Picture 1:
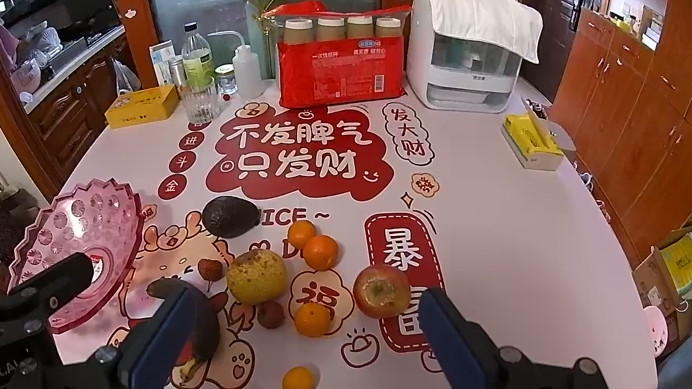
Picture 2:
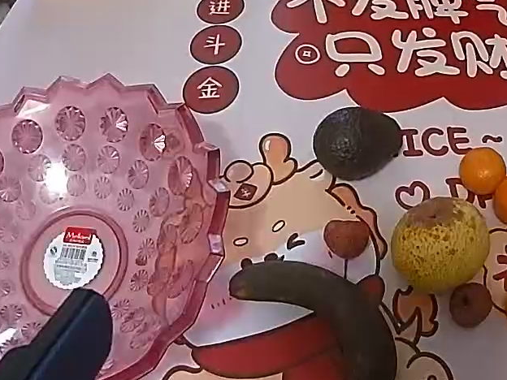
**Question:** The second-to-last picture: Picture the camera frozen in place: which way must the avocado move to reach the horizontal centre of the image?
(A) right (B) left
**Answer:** A

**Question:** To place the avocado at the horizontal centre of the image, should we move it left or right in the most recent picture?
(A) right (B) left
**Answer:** B

